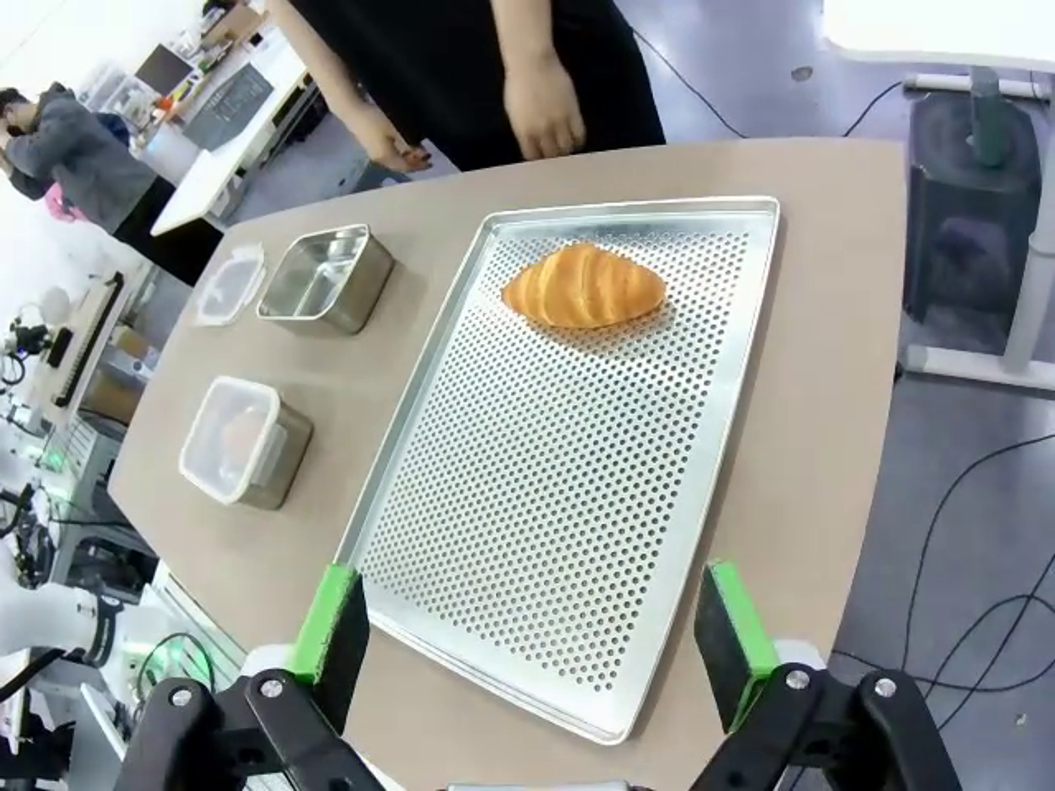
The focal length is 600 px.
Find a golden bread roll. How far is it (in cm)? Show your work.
Pixel: (584, 284)
Endpoints: (584, 243), (584, 330)
Size in the image = 330 - 243 = 87 px
Actual size ≈ 6.9 cm
Distance from the camera = focal length · actual size / size in the image = 600 · 6.9 / 87 = 47.6 cm
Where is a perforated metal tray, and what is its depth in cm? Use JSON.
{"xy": [544, 529], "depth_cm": 42.2}
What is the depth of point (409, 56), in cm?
68.1
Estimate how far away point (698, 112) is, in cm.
176.5
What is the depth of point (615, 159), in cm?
55.0
